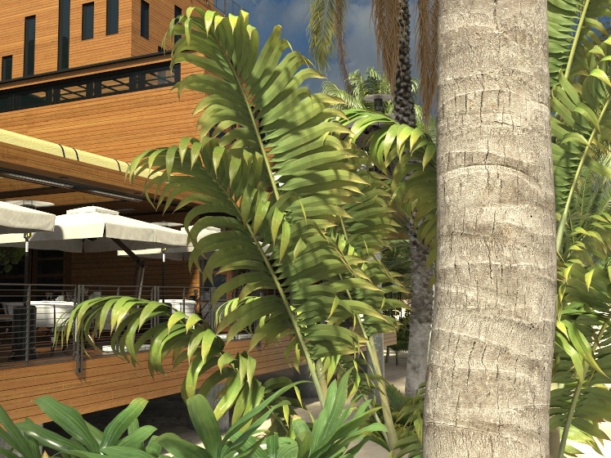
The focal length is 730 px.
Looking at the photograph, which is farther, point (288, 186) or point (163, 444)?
point (288, 186)

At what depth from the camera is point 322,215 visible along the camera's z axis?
13.1ft

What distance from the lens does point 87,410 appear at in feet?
31.8

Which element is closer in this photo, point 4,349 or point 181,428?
point 4,349

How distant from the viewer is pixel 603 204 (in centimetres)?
2037

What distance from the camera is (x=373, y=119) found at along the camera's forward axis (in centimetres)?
380

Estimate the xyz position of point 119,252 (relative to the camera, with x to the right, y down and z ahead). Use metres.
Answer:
(-3.64, 0.45, 14.10)

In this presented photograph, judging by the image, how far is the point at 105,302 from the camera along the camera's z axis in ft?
12.0

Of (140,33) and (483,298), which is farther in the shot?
(140,33)

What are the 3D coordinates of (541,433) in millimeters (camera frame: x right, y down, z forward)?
(746, 648, 2337)

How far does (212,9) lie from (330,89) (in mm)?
10204

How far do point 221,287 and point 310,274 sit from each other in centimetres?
51

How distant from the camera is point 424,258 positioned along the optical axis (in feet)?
40.8

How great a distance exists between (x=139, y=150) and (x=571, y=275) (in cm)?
1478

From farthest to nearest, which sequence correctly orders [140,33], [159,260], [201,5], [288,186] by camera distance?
[201,5]
[140,33]
[159,260]
[288,186]

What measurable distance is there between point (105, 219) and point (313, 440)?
8258 mm

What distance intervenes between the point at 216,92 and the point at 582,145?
216 cm

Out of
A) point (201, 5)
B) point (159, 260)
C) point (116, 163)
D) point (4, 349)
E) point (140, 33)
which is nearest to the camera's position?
point (4, 349)

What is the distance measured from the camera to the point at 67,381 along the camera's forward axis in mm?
9344

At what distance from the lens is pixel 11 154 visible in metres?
11.5

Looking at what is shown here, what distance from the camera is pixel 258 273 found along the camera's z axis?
3839 mm

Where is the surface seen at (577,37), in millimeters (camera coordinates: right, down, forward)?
(1603, -1130, 4283)

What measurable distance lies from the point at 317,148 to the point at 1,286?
60.0 ft
